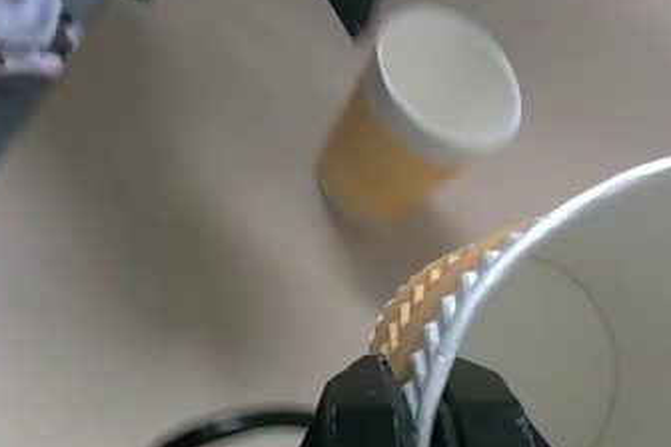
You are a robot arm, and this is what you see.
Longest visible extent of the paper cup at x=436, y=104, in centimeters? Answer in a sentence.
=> Lengthwise, the paper cup at x=436, y=104 comes in at around 10 cm.
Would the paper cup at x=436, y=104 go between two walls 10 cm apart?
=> Yes
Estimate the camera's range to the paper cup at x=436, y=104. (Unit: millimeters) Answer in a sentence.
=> In camera coordinates, the paper cup at x=436, y=104 has a depth of 330 mm.
